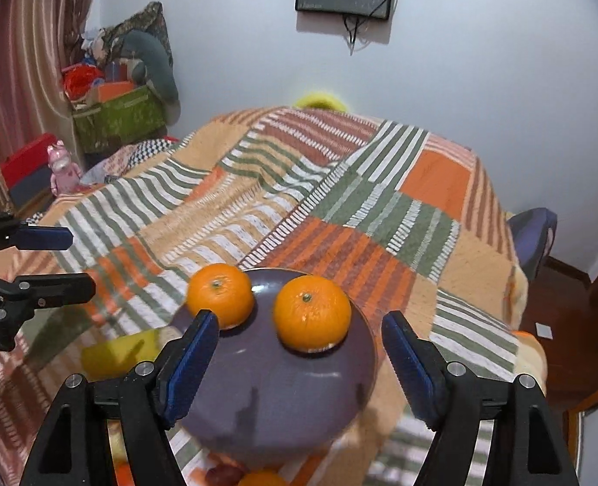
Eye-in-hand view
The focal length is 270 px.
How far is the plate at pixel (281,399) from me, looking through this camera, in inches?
7.5
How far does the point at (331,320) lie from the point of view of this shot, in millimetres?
200
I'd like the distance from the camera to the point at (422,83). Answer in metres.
0.911
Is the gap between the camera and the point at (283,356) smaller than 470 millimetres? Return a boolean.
true
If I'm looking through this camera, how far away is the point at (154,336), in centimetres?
17.9
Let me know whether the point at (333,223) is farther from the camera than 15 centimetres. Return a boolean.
true
